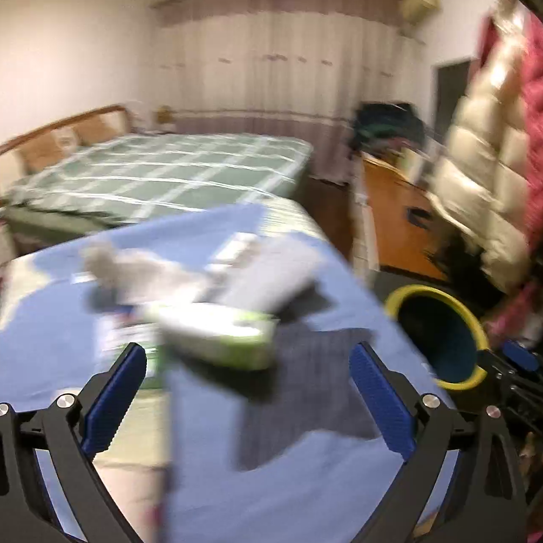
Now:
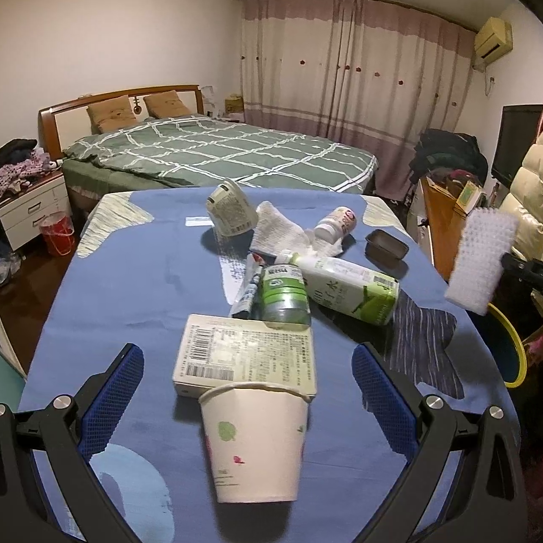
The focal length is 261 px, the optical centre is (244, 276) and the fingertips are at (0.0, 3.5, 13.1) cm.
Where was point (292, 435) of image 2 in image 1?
[132, 503]
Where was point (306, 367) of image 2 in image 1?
[154, 437]
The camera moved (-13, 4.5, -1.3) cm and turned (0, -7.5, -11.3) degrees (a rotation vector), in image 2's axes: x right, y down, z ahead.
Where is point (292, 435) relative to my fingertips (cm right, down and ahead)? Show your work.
In image 1: (132, 503)
Lens distortion: too large to triangulate
Estimated depth ≈ 14.9 cm
Right of the camera ≈ 3.2 cm
Down from the camera ≈ 10.6 cm
Offset = (right, down, depth) − fingertips = (3.2, 10.6, 14.9) − (0.0, 3.5, 13.1) = (3.2, 7.1, 1.8) cm
Is that point where the fingertips would close? no
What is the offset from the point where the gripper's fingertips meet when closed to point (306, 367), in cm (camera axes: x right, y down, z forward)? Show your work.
In image 1: (154, 437)
Lens distortion: too large to triangulate
Estimated depth ≈ 20.8 cm
Right of the camera ≈ 5.2 cm
Down from the camera ≈ 7.8 cm
Offset = (right, down, depth) − fingertips = (5.2, 7.8, 20.8) − (0.0, 3.5, 13.1) = (5.2, 4.3, 7.7) cm
Is that point where the fingertips would close? no
